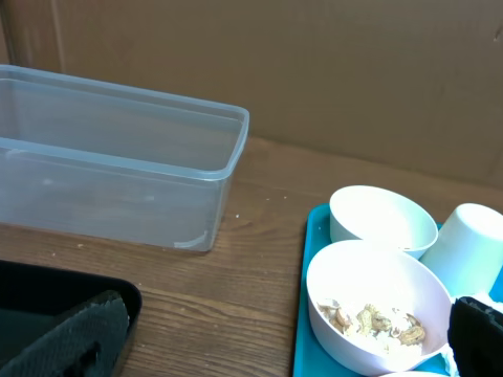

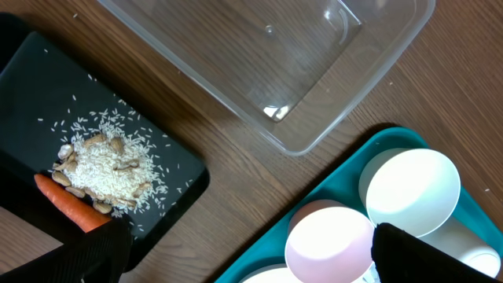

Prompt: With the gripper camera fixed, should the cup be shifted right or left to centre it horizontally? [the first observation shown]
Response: left

